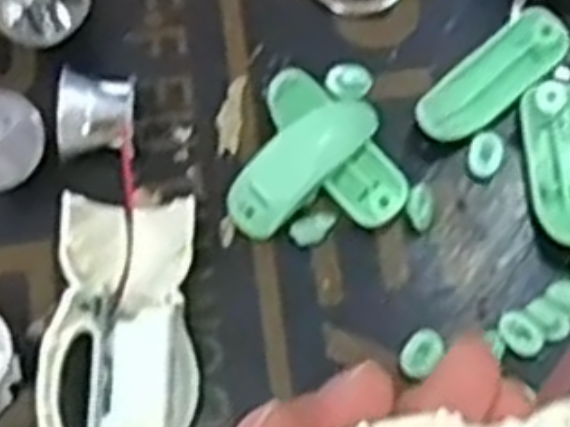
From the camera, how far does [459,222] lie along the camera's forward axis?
0.280m

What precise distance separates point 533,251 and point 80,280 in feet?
0.348

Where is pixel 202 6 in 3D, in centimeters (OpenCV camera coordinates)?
(-2.1, -5.3, 29.7)

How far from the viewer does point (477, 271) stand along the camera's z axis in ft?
0.910

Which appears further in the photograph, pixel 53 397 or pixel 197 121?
pixel 197 121

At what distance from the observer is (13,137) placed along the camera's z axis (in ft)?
0.895

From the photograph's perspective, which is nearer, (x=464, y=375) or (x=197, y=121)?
(x=464, y=375)

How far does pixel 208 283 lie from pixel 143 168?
3.3 centimetres

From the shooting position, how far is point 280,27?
0.294 meters

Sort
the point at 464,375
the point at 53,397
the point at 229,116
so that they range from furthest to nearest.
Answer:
1. the point at 229,116
2. the point at 53,397
3. the point at 464,375

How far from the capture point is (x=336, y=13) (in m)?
0.294

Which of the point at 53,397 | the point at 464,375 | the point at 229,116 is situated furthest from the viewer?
the point at 229,116

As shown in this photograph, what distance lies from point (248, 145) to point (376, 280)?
46mm

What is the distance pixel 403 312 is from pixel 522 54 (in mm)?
68

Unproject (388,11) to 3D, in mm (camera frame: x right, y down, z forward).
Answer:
(26, -52, 294)

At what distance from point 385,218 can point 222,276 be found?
4.1 cm

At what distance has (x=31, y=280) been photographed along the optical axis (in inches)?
11.11

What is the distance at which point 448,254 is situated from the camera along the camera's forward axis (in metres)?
0.279

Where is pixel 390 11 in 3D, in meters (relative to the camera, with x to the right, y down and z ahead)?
(0.027, -0.052, 0.294)

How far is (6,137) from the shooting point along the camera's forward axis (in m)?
0.273

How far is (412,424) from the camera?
201mm

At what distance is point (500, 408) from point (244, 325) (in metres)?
0.088

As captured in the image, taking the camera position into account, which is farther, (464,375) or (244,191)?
(244,191)
